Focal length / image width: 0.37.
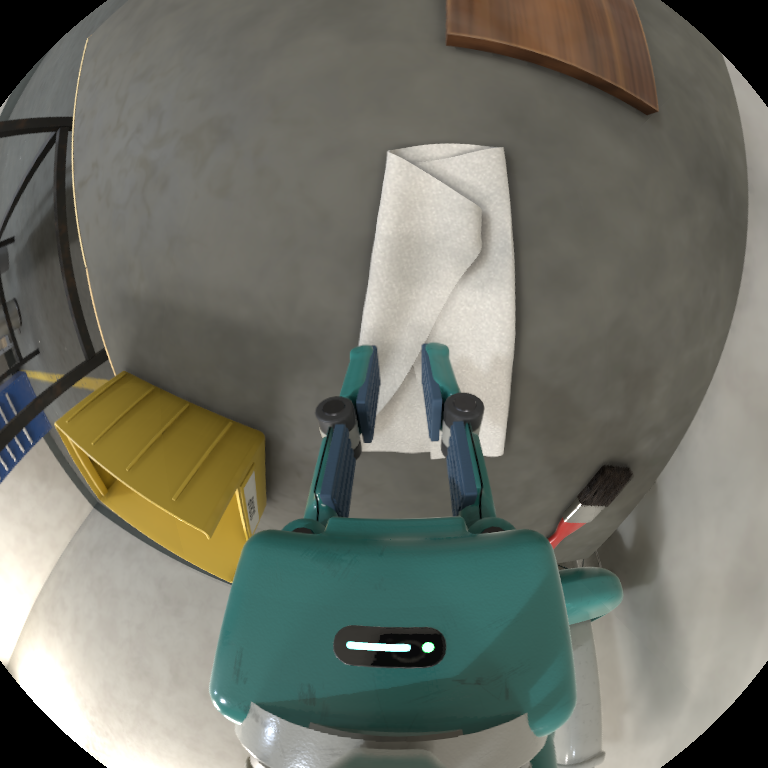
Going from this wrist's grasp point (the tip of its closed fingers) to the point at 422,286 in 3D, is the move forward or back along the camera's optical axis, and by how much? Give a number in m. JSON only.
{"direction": "forward", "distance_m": 0.042}

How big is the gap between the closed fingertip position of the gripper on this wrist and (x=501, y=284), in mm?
95

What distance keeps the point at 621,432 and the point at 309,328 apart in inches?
12.37

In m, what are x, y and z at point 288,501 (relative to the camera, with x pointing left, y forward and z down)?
(0.123, 0.332, 0.151)

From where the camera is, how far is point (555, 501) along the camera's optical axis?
0.279 m

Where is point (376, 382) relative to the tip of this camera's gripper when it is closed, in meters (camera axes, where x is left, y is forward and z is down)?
(0.011, 0.002, 0.001)

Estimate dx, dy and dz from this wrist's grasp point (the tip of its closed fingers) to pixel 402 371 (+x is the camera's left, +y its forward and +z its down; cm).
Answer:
(-0.6, 7.4, -0.8)

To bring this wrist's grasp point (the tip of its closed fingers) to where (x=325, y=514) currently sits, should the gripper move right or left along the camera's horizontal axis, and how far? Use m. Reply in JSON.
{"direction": "left", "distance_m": 0.025}

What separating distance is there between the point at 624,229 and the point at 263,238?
264 mm

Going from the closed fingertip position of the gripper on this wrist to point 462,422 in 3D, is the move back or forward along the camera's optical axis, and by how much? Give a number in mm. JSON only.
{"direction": "back", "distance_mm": 42}

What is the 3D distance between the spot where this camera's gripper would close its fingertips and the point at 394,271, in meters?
0.075

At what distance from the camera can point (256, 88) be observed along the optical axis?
0.110m

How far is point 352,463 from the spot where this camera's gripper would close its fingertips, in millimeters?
48

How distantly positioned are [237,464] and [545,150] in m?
0.341

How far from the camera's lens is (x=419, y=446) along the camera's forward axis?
0.821 feet

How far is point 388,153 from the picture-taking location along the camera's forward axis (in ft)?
0.423

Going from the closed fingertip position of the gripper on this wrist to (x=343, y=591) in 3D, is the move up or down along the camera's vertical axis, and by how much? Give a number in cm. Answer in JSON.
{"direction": "down", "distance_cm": 4.0}

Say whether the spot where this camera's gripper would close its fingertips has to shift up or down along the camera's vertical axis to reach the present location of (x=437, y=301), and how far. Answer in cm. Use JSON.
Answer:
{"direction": "up", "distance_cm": 5.3}

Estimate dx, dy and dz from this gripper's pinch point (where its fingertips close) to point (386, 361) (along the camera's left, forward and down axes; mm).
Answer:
(6, 73, -15)

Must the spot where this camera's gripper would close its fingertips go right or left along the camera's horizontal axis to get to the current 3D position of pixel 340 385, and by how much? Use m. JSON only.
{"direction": "left", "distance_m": 0.043}
